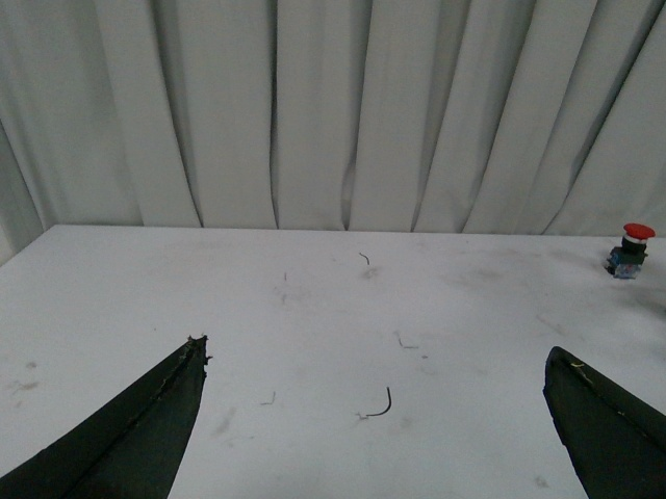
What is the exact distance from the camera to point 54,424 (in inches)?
14.42

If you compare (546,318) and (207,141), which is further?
(207,141)

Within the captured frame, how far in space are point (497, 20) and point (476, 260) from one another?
0.328 metres

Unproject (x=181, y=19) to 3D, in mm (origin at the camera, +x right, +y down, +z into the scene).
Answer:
(-186, -289, 504)

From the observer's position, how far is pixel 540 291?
22.66 inches

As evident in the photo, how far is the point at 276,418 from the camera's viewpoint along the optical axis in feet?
1.249

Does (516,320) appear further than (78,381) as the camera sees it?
Yes

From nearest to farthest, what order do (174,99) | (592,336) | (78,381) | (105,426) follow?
(105,426) < (78,381) < (592,336) < (174,99)

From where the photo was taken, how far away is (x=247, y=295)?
0.542 meters

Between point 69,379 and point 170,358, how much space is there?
1.340 feet

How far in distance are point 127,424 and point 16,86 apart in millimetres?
666

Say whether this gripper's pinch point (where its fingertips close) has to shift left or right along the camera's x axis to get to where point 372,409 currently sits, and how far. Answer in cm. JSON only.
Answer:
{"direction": "right", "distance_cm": 2.8}

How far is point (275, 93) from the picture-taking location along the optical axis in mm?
566

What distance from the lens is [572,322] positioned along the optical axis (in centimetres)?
51.8

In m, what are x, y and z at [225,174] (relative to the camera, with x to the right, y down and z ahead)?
(-0.162, -0.121, 0.623)

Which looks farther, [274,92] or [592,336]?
[274,92]

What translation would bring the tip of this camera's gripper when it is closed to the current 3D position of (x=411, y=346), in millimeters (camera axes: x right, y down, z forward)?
(80, 84, 371)

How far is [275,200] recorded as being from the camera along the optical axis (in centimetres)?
66.2

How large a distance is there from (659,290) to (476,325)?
0.990 feet

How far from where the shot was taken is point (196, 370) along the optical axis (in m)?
0.094

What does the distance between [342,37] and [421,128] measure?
0.160 metres

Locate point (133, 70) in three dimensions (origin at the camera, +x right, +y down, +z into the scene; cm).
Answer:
(-25.7, -23.8, 52.9)

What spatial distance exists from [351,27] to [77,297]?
0.488 meters

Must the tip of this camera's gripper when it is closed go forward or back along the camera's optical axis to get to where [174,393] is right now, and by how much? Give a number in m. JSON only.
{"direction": "back", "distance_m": 0.019}

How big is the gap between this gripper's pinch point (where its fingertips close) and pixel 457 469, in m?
0.306

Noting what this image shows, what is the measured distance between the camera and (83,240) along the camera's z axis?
648 millimetres

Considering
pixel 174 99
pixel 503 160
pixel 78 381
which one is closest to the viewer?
pixel 78 381
